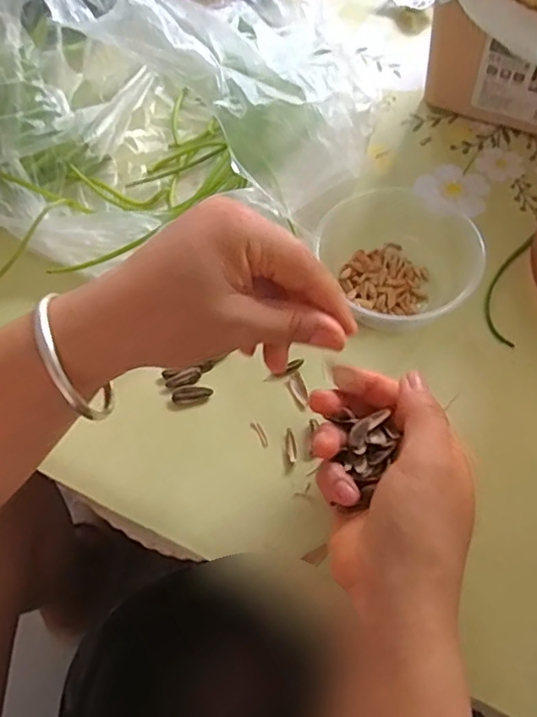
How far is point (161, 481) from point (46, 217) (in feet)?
0.692

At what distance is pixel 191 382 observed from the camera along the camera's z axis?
0.388 meters

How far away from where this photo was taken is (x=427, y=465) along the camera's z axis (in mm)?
262

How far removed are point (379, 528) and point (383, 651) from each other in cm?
4.8

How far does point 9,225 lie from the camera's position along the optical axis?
435 mm

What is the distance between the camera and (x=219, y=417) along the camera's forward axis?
1.232 feet

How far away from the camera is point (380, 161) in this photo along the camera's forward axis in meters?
0.473

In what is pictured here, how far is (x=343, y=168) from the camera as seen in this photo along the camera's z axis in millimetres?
410

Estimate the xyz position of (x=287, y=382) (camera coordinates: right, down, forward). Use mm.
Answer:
(13, 15, 382)

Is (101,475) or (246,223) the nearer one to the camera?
(246,223)

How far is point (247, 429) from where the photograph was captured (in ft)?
1.211

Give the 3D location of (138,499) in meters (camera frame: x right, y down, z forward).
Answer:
(-0.078, 0.084, 0.360)

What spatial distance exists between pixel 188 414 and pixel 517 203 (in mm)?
296

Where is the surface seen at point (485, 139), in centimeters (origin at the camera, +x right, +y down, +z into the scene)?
(18.3, -18.4, 47.3)

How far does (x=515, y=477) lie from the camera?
0.346m

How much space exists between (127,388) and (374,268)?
0.189 metres

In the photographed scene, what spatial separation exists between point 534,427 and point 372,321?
12.3 cm

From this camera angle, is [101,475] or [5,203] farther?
[5,203]

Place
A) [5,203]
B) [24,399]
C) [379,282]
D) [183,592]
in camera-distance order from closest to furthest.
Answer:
[24,399] → [379,282] → [5,203] → [183,592]

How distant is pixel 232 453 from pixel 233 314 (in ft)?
0.433

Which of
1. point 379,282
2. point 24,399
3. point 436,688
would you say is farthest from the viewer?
point 379,282

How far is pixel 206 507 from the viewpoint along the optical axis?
13.92 inches

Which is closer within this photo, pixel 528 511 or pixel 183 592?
pixel 528 511
